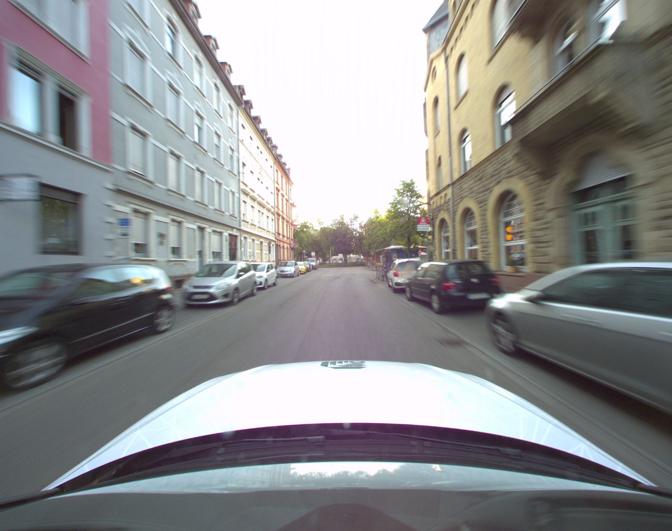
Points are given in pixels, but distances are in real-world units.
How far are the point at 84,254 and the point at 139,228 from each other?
3187 mm

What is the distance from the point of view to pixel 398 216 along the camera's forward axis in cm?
3207

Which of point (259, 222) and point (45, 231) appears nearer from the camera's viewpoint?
point (45, 231)

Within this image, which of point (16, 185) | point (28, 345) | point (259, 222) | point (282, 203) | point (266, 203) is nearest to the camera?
point (28, 345)

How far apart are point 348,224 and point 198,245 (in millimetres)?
45985

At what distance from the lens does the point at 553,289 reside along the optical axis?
3331 millimetres

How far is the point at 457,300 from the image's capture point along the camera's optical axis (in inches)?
273

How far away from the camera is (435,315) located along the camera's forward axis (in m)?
7.18

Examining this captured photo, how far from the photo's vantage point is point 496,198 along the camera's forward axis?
10.5 meters

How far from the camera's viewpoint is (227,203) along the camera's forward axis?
21529 millimetres

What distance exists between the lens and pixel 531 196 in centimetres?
861

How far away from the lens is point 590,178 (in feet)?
22.5

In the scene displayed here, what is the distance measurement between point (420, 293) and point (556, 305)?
5.39m

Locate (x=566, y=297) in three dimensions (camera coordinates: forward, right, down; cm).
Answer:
(316, 269, 37)

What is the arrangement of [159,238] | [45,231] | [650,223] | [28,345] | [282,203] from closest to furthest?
1. [28,345]
2. [650,223]
3. [45,231]
4. [159,238]
5. [282,203]

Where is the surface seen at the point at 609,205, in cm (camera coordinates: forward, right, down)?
(656, 670, -145)

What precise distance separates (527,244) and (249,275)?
34.4ft

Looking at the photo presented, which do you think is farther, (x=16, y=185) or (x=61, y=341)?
(x=16, y=185)

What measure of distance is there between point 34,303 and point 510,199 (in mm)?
13111

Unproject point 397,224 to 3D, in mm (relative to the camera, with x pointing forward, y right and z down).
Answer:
(32395, 7382, -4817)

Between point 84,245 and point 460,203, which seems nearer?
point 84,245

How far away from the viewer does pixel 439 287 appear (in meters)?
7.21

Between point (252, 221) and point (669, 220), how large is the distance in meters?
27.8
